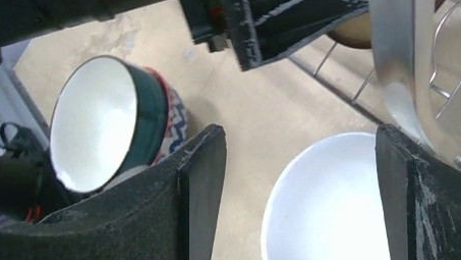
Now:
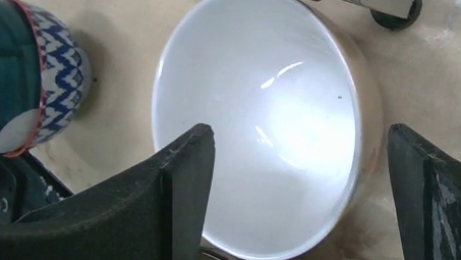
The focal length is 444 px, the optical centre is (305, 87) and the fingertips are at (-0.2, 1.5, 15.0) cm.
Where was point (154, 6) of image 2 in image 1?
[263, 112]
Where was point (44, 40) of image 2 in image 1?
[173, 113]
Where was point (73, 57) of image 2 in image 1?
[185, 132]
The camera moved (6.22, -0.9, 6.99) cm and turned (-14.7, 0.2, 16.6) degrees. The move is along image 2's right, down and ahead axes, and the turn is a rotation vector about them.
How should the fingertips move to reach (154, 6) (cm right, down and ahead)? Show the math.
Same point in image 1: (263, 112)
Lens distortion: small
Corrected for the turn = (263, 112) rotated by (14.7, -0.2, -16.6) degrees = (253, 10)
Shift in x = 253 - 154 = 99 px
Pixels from centre = 253 - 305 = -52 px
Depth = (focal length * move right - pixels from centre * move ahead) / shift = (444 * 6.22 - (-52) * 6.99) / 99 = (2761.68 - (-363.48)) / 99 = 3125.16 / 99 = 31.6 cm
Right of the camera = (x - centre x) * depth / focal length = (154 - 305) * 31.6 / 444 = -10.7 cm
Down from the camera = (y - centre y) * depth / focal length = (6 - 87) * 31.6 / 444 = -5.8 cm
From the fingertips = (right, down, depth) - fingertips = (-10.7, -5.8, 31.6) - (-0.2, 1.5, 15.0) = (-10.5, -7.3, 16.6) cm
Would the fingertips close on that exact spot? no
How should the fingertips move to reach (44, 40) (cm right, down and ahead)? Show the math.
Same point in image 1: (173, 113)
Lens distortion: small
Corrected for the turn = (173, 113) rotated by (14.7, -0.2, -16.6) degrees = (167, 37)
Shift in x = 167 - 44 = 123 px
Pixels from centre = 167 - 305 = -138 px
Depth = (focal length * move right - pixels from centre * move ahead) / shift = (444 * 6.22 - (-138) * 6.99) / 123 = (2761.68 - (-964.62)) / 123 = 3726.3 / 123 = 30.3 cm
Right of the camera ≈ -18.1 cm
Down from the camera ≈ -3.2 cm
From the fingertips = (right, down, depth) - fingertips = (-18.1, -3.2, 30.3) - (-0.2, 1.5, 15.0) = (-17.9, -4.7, 15.3) cm
Would the fingertips close on that exact spot? no
